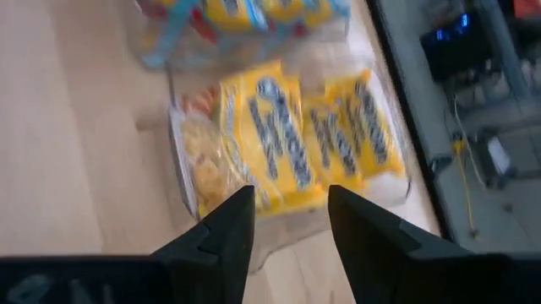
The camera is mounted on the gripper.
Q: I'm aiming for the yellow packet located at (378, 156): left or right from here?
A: right
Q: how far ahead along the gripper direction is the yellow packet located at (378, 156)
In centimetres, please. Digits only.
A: 18.8
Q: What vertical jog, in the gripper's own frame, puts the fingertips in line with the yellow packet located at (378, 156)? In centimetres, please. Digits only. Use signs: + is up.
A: -5.6
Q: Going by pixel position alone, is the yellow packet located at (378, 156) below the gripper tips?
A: no
